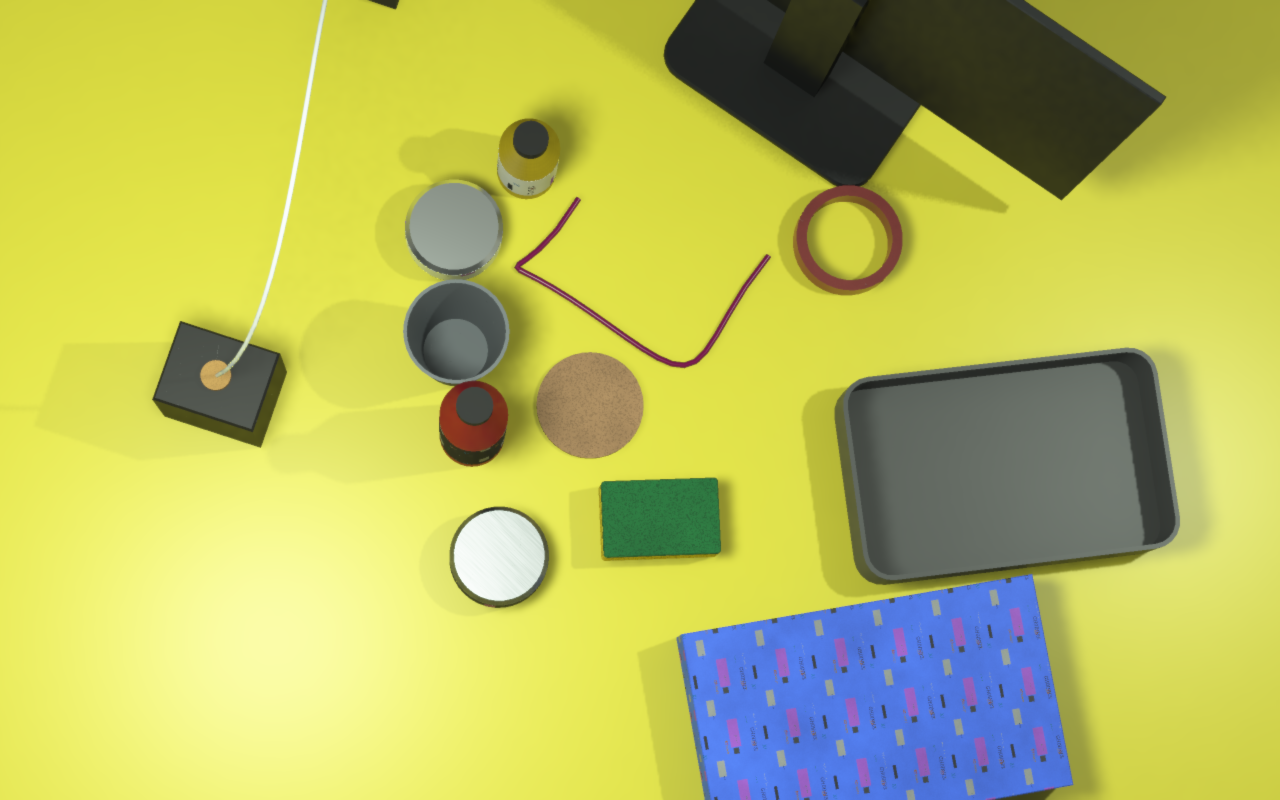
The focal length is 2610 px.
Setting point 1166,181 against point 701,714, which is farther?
point 1166,181

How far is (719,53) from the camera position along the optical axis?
233.3cm

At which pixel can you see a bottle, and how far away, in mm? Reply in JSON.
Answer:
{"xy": [528, 158], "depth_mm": 2209}

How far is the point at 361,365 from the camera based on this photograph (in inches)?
89.62

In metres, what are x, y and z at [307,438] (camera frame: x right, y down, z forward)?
(-0.288, 0.033, 2.263)

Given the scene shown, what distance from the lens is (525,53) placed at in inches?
91.71

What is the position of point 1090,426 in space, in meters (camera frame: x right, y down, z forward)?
(0.399, 0.023, 2.314)

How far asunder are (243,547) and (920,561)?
1.928ft

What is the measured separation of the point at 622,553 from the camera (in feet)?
7.32

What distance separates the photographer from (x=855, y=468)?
7.358 feet

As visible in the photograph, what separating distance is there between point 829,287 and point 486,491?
13.80 inches

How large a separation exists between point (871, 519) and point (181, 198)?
0.67m

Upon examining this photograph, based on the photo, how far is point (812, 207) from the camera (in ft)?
7.56

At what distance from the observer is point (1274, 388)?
2336 millimetres

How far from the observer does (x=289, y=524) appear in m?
2.25

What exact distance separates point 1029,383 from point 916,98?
0.27 m
